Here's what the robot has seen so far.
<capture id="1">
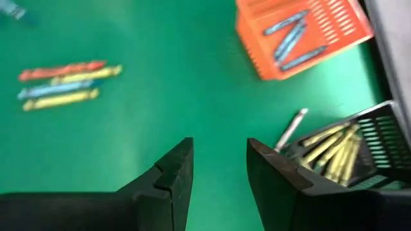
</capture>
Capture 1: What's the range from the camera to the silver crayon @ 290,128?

~11.3 inches

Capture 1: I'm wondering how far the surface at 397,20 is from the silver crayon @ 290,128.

~11.2 inches

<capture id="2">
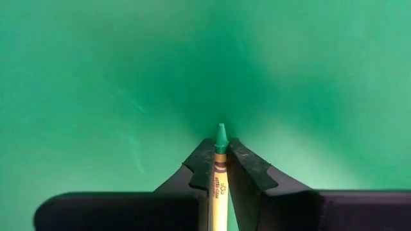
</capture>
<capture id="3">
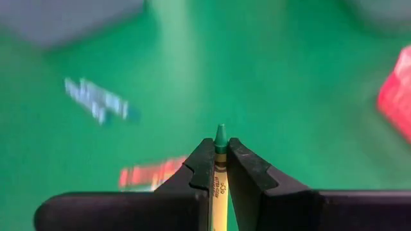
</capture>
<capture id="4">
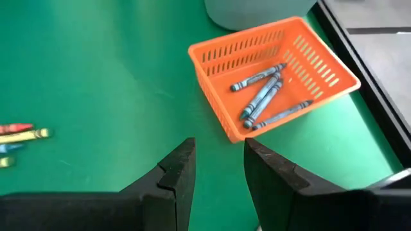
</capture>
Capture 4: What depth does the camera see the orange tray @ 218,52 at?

~9.2 inches

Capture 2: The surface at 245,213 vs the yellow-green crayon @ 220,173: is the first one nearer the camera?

yes

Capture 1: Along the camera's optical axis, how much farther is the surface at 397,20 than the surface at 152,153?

~3.7 inches

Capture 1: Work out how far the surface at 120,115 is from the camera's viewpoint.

~10.1 inches

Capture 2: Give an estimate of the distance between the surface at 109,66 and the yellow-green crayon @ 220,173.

~3.0 inches

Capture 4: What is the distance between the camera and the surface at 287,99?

~10.4 inches

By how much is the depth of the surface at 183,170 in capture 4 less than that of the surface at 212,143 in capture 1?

8.0 inches

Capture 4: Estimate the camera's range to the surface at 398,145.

~9.6 inches

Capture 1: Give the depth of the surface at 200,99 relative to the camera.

~10.9 inches

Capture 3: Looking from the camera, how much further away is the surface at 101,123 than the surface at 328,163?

~1.7 inches

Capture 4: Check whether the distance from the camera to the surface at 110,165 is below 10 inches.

yes

